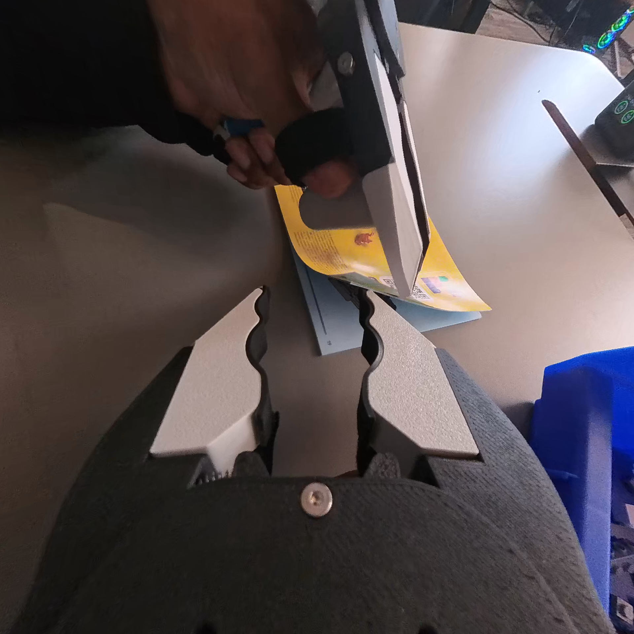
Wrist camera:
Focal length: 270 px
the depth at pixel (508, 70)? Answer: Pixel (508, 70) sits about 36.8 centimeters away.
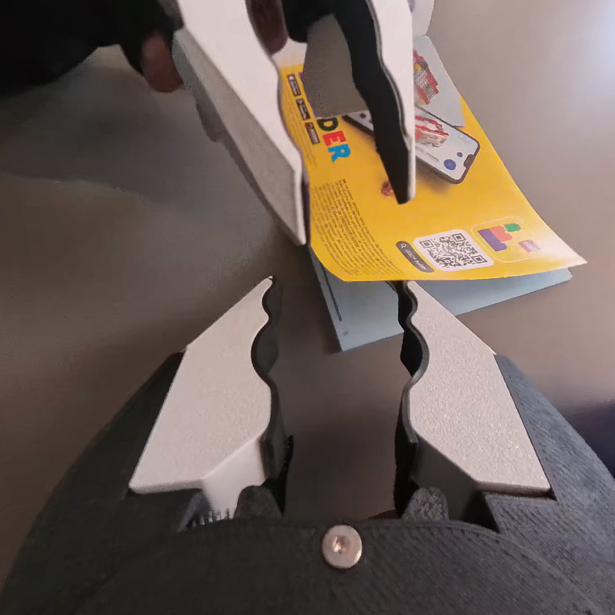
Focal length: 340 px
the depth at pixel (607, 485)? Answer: Pixel (607, 485) sits about 5.7 centimeters away.
